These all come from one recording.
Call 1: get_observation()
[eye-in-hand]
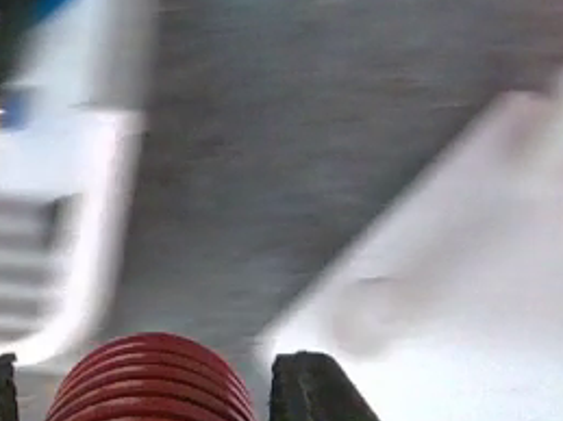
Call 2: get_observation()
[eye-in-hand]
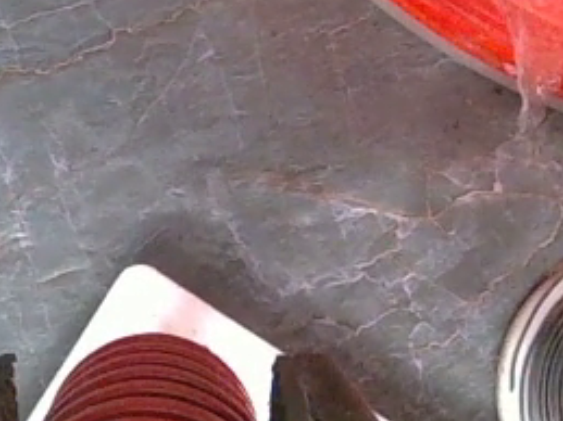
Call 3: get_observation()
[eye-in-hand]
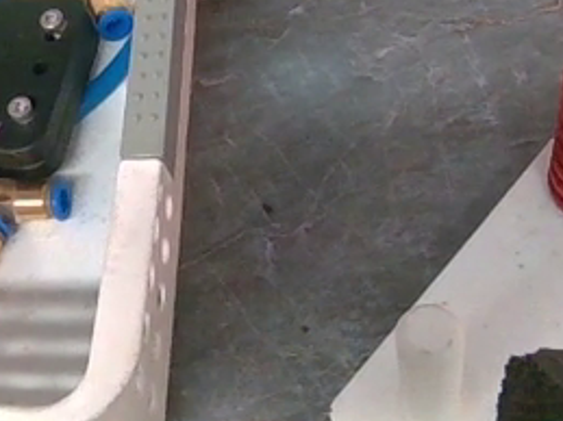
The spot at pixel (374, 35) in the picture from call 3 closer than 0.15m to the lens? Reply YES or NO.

NO

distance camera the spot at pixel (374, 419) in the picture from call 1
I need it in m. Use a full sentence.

The camera is separated from the spot at pixel (374, 419) in the picture from call 1 by 0.083m.

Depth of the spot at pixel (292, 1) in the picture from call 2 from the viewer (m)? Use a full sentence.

The estimated depth of the spot at pixel (292, 1) in the picture from call 2 from the camera is 0.202m.

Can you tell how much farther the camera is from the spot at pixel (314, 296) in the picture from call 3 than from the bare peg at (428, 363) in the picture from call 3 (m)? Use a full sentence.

The difference in camera distance, the spot at pixel (314, 296) in the picture from call 3 minus the bare peg at (428, 363) in the picture from call 3, is 0.081m.

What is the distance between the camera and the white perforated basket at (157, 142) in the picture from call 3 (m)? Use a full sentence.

The camera depth at the white perforated basket at (157, 142) in the picture from call 3 is 0.203m.

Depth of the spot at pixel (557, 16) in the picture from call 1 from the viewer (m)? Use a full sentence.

The distance from the camera to the spot at pixel (557, 16) in the picture from call 1 comes out to 0.311m.

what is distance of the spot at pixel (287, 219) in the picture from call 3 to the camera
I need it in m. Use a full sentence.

In camera coordinates, the spot at pixel (287, 219) in the picture from call 3 has a depth of 0.281m.

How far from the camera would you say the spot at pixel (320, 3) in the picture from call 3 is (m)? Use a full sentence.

The camera is separated from the spot at pixel (320, 3) in the picture from call 3 by 0.319m.

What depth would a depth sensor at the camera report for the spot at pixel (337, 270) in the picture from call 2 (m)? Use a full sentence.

The depth of the spot at pixel (337, 270) in the picture from call 2 is 0.197m.

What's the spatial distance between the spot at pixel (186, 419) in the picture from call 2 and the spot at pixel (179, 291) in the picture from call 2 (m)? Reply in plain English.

Straight-line distance, the spot at pixel (186, 419) in the picture from call 2 to the spot at pixel (179, 291) in the picture from call 2: 0.083m.

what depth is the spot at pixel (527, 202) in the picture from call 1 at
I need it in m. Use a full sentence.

The photo places the spot at pixel (527, 202) in the picture from call 1 at a depth of 0.274m.

